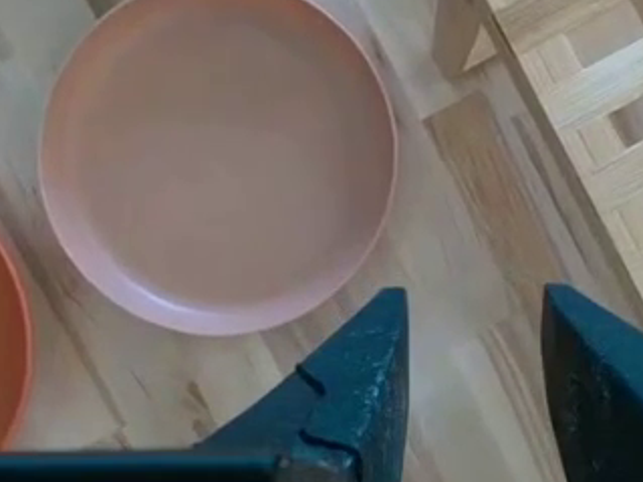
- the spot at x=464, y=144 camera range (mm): 352
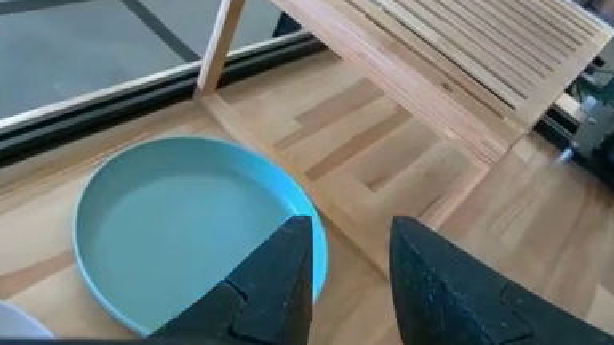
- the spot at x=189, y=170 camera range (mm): 437
